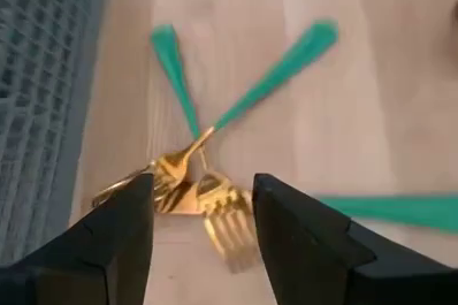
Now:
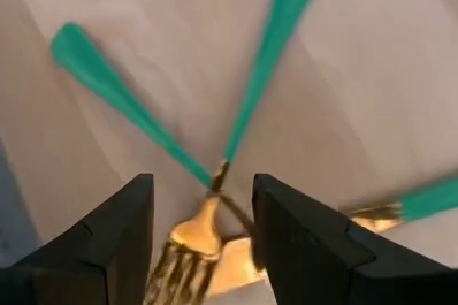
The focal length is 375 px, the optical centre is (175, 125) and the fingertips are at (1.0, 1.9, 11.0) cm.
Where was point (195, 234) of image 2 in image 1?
[174, 166]
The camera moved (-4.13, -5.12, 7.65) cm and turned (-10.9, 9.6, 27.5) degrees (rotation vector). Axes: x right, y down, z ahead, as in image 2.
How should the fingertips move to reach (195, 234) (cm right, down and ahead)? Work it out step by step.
In image 1: (174, 166)
Lens distortion: small
Corrected for the turn = (174, 166) rotated by (10.9, -9.6, -27.5) degrees = (115, 108)
Shift in y = 108 - 234 = -126 px
Pixels from centre = 108 - 125 = -17 px
Depth = (focal length × move down - pixels from centre × move ahead) / shift = (375 × (-5.12) - (-17) × 7.65) / (-126) = (-1920 - (-130.05)) / (-126) = -1789.95 / (-126) = 14.2 cm
Right of the camera = (x - centre x) × depth / focal length = (195 - 175) × 14.2 / 375 = 0.8 cm
Down from the camera = (y - centre y) × depth / focal length = (234 - 125) × 14.2 / 375 = 4.1 cm
From the fingertips = (right, down, depth) - fingertips = (0.8, 4.1, 14.2) - (1.0, 1.9, 11.0) = (-0.2, 2.2, 3.2) cm
If I closed now, would that point be between the fingertips? no
